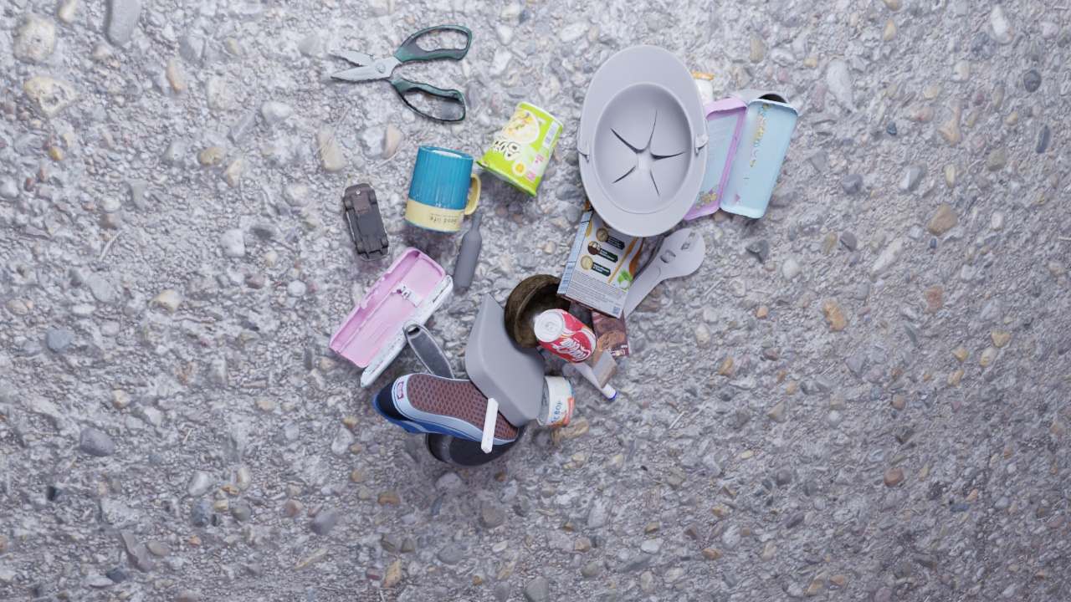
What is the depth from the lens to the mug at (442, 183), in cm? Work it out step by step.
Opposite edges: (452, 150), (435, 231)
Real size across the view ≈ 11.9 cm
Size in pixels = √((452 - 435)² + (231 - 150)²) = 83 px
Focal length ≈ 770 px
Distance from the camera = focal length × real size / size in pixels = 770 × 11.9 / 83 = 110.4 cm
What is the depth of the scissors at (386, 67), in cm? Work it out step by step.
Opposite edges: (331, 53), (467, 53)
Real size across the view ≈ 18.6 cm
Size in pixels = 467 - 331 = 136 px
Distance from the camera = focal length × real size / size in pixels = 770 × 18.6 / 136 = 105.3 cm
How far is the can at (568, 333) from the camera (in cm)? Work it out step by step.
Opposite edges: (534, 317), (593, 352)
Real size across the view ≈ 10.5 cm
Size in pixels = √((593 - 534)² + (352 - 317)²) = 69 px
Distance from the camera = focal length × real size / size in pixels = 770 × 10.5 / 69 = 117.2 cm
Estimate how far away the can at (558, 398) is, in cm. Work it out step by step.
Opposite edges: (561, 376), (553, 427)
Real size across the view ≈ 8.5 cm
Size in pixels = √((561 - 553)² + (427 - 376)²) = 52 px
Distance from the camera = focal length × real size / size in pixels = 770 × 8.5 / 52 = 125.9 cm
